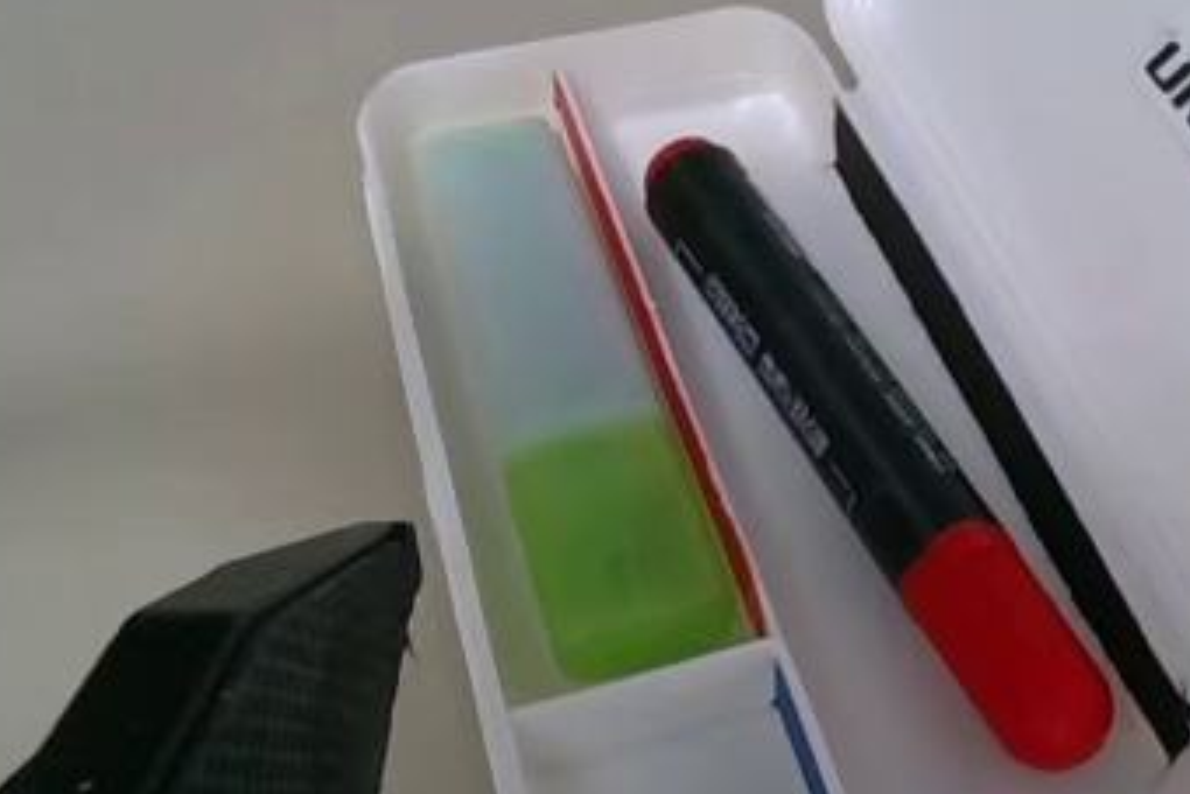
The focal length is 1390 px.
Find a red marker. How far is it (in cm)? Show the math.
Position in the image: (862, 442)
Endpoints: (829, 488), (927, 421)
Size in the image = √((927 - 829)² + (488 - 421)²) = 119 px
Physical size ≈ 1.8 cm
Depth = focal length × physical size / size in the image = 1390 × 1.8 / 119 = 21.0 cm
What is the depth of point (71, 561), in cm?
20.7
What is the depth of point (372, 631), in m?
0.092
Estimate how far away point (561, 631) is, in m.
0.188
